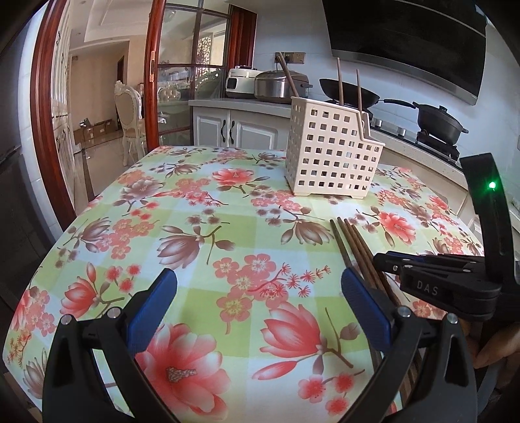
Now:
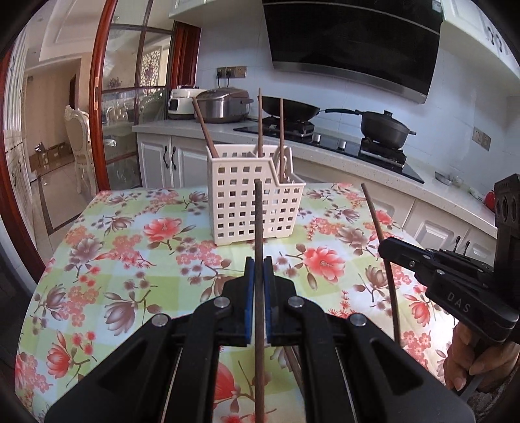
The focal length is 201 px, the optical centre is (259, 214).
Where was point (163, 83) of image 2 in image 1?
[219, 64]
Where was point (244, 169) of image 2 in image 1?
[335, 116]
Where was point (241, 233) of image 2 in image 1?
[321, 184]
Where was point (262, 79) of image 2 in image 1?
[320, 66]
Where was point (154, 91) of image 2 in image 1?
[210, 71]
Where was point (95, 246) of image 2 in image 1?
[154, 186]
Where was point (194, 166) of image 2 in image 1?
[253, 140]
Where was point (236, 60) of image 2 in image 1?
[294, 46]
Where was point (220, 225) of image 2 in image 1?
[303, 171]
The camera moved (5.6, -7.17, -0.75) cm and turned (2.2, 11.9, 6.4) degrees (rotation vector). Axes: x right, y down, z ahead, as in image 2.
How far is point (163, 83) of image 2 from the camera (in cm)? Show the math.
In image 1: (219, 64)
Lens distortion: too large to triangulate
Depth ≈ 122.0 cm
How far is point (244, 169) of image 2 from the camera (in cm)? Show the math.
In image 1: (335, 116)
Lens distortion: too large to triangulate
Depth ≈ 26.5 cm
